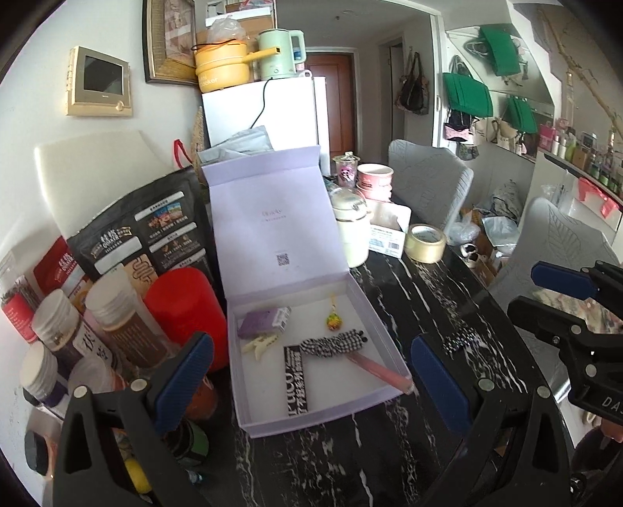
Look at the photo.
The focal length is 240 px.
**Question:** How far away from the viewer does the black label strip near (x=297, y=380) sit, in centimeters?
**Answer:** About 30 cm.

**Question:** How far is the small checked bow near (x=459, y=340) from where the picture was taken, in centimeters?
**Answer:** About 32 cm.

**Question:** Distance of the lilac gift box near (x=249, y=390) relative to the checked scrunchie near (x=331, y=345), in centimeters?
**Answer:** 14 cm or so.

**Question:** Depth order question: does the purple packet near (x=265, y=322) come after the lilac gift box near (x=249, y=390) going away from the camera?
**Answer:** yes

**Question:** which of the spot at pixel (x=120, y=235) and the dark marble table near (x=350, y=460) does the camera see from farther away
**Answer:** The spot at pixel (x=120, y=235) is the more distant one.

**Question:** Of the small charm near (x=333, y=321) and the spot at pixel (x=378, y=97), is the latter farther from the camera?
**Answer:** yes

